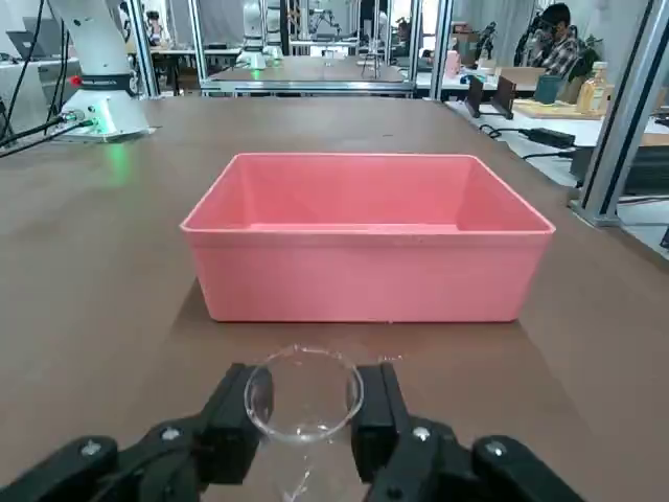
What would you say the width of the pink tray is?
11.9 inches
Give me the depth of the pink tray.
13.1 inches
